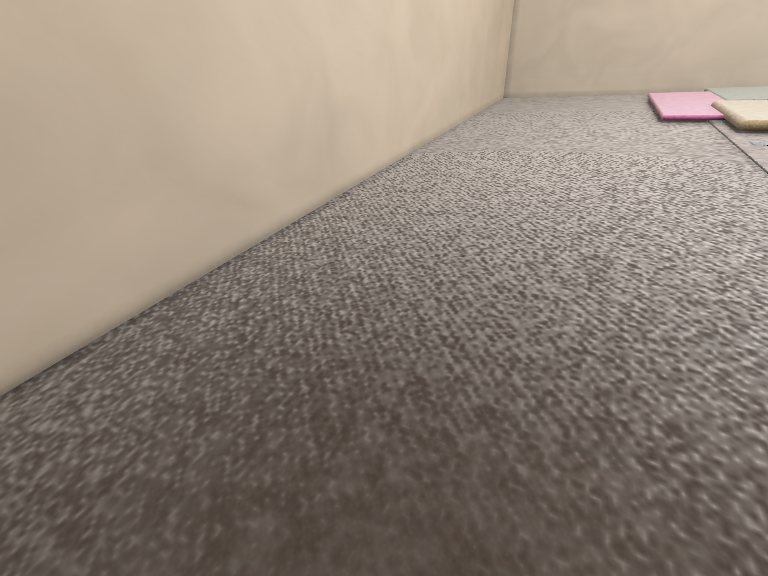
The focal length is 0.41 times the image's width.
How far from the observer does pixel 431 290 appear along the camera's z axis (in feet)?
2.293

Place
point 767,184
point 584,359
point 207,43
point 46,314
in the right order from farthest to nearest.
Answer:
point 767,184
point 207,43
point 46,314
point 584,359

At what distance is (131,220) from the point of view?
0.660 m

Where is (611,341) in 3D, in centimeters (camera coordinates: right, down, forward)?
(37.2, 8.8, 54.4)

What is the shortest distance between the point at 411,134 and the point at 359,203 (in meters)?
0.718

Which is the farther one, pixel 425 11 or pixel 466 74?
pixel 466 74

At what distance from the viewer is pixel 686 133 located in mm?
1581

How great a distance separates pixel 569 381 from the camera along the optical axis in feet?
1.597

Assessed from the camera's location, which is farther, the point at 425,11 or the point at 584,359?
the point at 425,11

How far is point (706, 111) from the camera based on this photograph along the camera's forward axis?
178.7cm

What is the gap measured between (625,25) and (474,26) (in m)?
1.392

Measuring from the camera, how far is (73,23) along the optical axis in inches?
20.85

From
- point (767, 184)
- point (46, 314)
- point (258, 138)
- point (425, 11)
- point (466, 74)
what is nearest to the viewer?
point (46, 314)

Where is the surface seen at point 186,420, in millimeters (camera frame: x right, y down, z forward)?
(-286, 192, 482)

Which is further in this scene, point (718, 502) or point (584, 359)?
point (584, 359)

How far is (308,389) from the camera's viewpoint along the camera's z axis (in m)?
0.511

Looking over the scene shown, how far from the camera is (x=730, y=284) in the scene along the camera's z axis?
0.640 m

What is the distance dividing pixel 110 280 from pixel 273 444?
49.5cm

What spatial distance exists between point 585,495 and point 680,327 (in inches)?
14.73

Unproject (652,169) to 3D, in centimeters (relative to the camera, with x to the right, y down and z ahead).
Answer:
(97.3, -43.0, 120.6)

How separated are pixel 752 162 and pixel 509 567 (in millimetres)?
1639

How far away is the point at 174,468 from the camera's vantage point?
1.393 ft

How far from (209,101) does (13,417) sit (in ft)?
2.239
